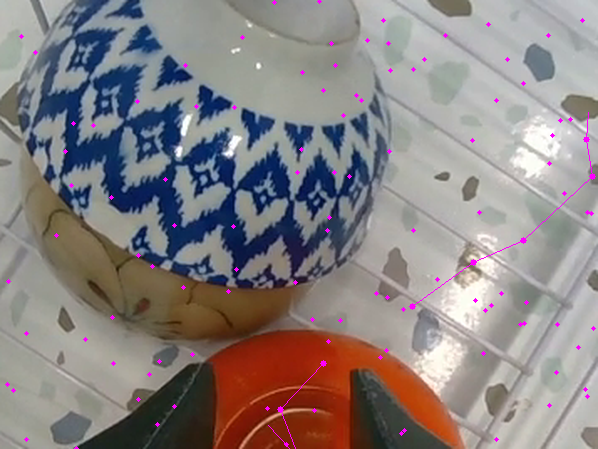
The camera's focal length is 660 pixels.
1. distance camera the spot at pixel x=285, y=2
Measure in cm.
16.5
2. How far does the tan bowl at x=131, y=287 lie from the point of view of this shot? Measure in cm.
18.3
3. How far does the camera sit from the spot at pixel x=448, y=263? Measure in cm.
26.4
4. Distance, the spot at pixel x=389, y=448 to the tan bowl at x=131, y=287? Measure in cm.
10.9
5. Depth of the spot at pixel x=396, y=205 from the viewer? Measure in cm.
26.5
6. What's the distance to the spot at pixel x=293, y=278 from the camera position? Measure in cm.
18.8
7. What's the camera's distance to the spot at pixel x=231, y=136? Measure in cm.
16.3
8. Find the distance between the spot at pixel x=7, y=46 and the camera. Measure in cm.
26.5
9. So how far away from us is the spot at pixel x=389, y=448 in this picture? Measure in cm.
9.4
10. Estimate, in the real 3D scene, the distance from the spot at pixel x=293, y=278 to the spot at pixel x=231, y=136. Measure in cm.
4.7
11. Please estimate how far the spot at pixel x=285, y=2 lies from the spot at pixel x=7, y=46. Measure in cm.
15.1
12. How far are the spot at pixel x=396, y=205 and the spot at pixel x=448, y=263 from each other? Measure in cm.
3.2
